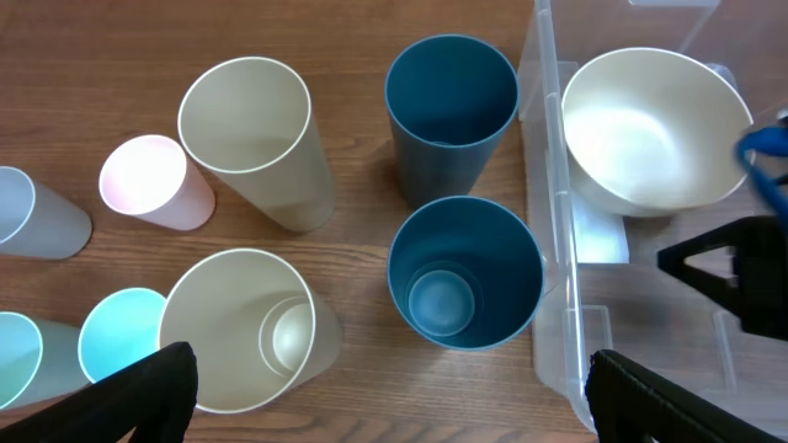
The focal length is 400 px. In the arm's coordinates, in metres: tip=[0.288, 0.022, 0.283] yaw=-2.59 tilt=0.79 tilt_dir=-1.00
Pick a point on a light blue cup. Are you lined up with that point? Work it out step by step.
Light blue cup: pixel (118, 332)
Spot straight below the gripper: (400, 361)
Error right in the image ≈ -0.238 m
Error up in the image ≈ 0.020 m
Image right, in the arm's axes = (cos(yaw), sin(yaw)) = (cos(-2.59), sin(-2.59)) = (-0.852, -0.524)
Image up, in the arm's axes = (-sin(yaw), cos(yaw)) = (0.524, -0.852)
Move = error right × image right + error up × image up = -0.238 × (-0.852, -0.524) + 0.020 × (0.524, -0.852) = (0.213, 0.108) m
Target = tip + move = (0.288, 0.022) + (0.213, 0.108) = (0.501, 0.130) m
Length of the move = √(0.213² + 0.108²) = 0.239 m
Lined up (within 0.02 m)? 0.239 ≥ 0.02, so no
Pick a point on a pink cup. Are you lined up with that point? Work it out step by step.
Pink cup: pixel (154, 188)
Spot straight below the gripper: (400, 361)
Error right in the image ≈ -0.226 m
Error up in the image ≈ 0.147 m
Image right, in the arm's axes = (cos(yaw), sin(yaw)) = (cos(-2.59), sin(-2.59)) = (-0.852, -0.524)
Image up, in the arm's axes = (-sin(yaw), cos(yaw)) = (0.524, -0.852)
Move = error right × image right + error up × image up = -0.226 × (-0.852, -0.524) + 0.147 × (0.524, -0.852) = (0.270, -0.007) m
Target = tip + move = (0.288, 0.022) + (0.270, -0.007) = (0.558, 0.015) m
Length of the move = √(0.270² + (-0.007)²) = 0.270 m
Lined up (within 0.02 m)? 0.270 ≥ 0.02, so no
